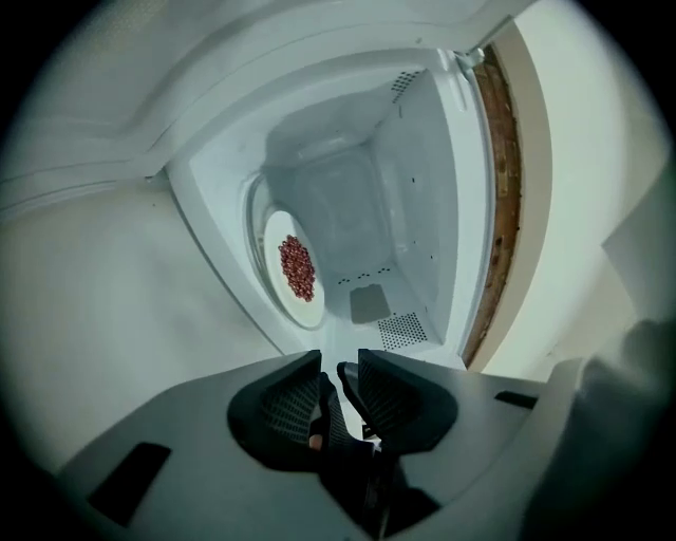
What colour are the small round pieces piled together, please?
The small round pieces are dark red.
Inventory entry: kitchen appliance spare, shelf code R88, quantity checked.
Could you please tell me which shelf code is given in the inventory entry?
Shelf code R88
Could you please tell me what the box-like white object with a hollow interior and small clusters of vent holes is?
It appears to be an open microwave oven.
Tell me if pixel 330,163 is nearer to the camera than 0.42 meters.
yes
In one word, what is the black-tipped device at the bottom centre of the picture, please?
Gripper
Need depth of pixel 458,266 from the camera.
0.117 meters
